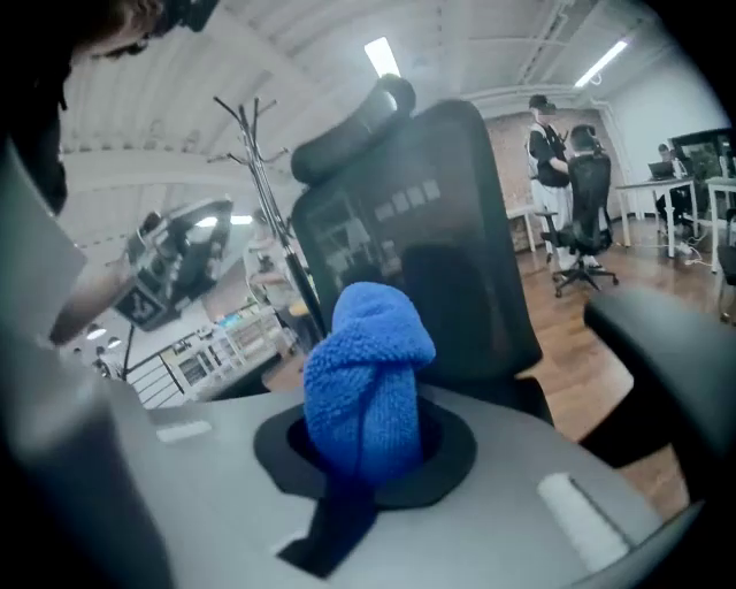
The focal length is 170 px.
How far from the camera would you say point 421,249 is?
11.20 inches

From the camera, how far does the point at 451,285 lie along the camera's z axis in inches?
10.52

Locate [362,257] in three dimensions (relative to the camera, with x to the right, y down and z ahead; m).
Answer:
(-0.015, -0.072, 0.349)

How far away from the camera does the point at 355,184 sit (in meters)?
0.34

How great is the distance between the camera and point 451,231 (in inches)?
10.04

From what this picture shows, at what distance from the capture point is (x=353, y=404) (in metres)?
0.06

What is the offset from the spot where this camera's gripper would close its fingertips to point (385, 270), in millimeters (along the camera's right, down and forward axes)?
(37, -94, 217)

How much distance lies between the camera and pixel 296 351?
7.411ft

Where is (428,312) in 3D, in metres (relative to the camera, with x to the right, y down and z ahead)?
(0.102, 0.035, 0.294)

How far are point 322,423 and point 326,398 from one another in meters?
0.01

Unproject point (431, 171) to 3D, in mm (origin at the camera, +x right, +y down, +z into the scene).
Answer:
(106, -207, 255)

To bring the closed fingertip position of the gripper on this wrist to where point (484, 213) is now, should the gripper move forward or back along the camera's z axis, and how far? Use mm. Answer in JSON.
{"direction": "forward", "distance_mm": 117}

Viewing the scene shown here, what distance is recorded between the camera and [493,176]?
0.20 meters

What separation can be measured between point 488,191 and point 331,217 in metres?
0.32

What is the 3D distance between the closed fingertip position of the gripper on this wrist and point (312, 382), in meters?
0.05

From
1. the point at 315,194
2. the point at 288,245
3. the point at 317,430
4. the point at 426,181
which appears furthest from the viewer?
the point at 288,245

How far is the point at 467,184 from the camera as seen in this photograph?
22.8 cm

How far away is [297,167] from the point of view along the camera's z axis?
0.38 meters

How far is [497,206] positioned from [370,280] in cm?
25.3

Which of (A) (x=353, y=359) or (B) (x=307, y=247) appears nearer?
(A) (x=353, y=359)

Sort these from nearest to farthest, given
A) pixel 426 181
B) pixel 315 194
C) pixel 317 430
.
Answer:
1. pixel 317 430
2. pixel 426 181
3. pixel 315 194

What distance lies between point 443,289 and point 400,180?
0.701 feet

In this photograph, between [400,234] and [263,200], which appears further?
[263,200]

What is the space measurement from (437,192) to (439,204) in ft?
0.07

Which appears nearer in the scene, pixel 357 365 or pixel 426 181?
pixel 357 365

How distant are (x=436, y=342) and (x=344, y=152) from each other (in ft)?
1.50

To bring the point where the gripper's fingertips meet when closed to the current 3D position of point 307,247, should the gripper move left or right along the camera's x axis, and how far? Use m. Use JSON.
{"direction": "left", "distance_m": 0.157}
